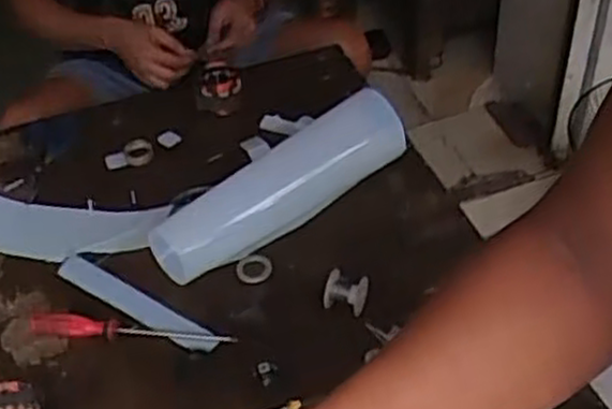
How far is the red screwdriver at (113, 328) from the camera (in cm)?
100.0
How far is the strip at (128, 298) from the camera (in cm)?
104.1
